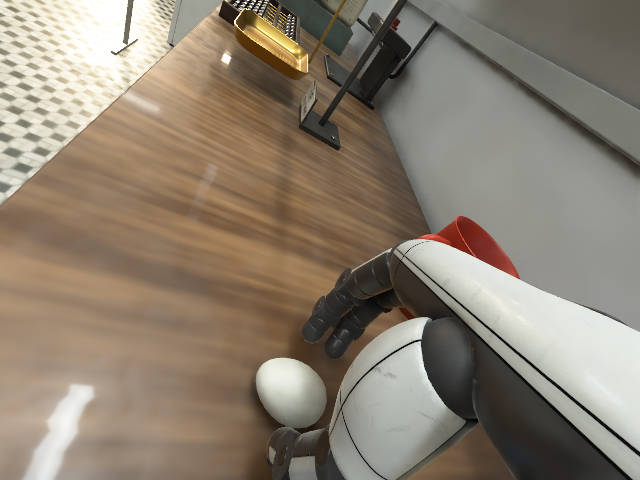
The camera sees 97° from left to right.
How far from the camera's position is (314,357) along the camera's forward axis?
11.04 inches

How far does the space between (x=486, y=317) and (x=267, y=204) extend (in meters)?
0.33

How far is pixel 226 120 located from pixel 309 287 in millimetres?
301

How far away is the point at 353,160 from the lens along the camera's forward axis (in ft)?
2.08

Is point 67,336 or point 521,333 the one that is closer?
point 521,333

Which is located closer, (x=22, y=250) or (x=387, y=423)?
(x=387, y=423)

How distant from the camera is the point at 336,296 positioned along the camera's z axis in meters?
0.23

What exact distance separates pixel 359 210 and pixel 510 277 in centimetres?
41.7

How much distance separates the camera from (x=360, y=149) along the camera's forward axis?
2.303 ft

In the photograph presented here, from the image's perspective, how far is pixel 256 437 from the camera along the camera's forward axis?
0.21 metres

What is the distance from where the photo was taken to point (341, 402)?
11.0 centimetres

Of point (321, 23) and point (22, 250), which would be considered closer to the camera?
point (22, 250)

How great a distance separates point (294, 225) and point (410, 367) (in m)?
0.30

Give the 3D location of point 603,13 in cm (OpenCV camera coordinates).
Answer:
(48.4, -38.7, 48.3)

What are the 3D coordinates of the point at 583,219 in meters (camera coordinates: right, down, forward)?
(0.378, -0.029, 0.406)

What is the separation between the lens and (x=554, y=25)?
0.56 metres

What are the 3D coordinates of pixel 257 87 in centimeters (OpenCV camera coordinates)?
(-12.9, -31.4, 58.2)

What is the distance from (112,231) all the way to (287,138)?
13.89 inches

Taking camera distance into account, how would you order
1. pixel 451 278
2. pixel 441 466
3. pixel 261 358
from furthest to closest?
1. pixel 441 466
2. pixel 261 358
3. pixel 451 278

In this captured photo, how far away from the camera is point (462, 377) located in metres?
0.09

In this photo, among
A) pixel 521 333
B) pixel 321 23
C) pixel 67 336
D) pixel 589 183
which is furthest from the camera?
pixel 321 23

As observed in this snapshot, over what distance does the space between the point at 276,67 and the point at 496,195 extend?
47.6cm

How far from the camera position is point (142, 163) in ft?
1.00
